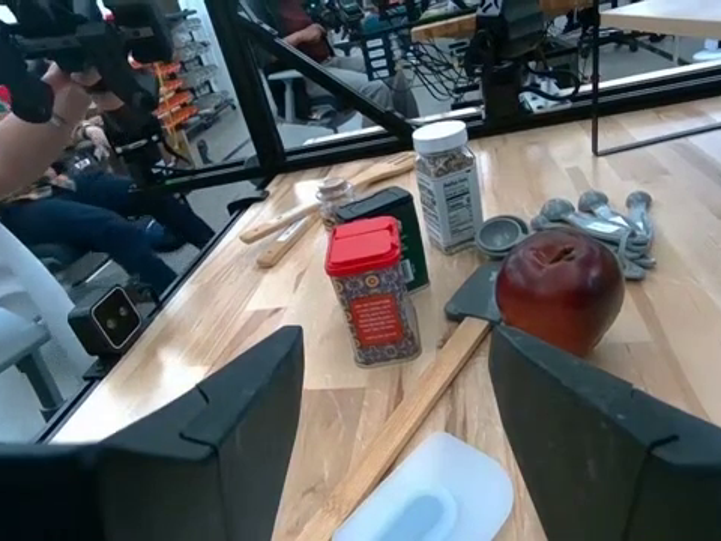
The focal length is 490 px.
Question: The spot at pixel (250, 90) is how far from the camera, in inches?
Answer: 29.1 inches

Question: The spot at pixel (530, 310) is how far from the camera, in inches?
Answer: 10.3 inches

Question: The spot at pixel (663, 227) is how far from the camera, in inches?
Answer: 15.5 inches

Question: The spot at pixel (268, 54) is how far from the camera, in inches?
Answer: 28.9 inches

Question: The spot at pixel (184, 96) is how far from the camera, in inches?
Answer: 155.1 inches

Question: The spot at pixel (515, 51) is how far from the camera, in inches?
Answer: 24.9 inches

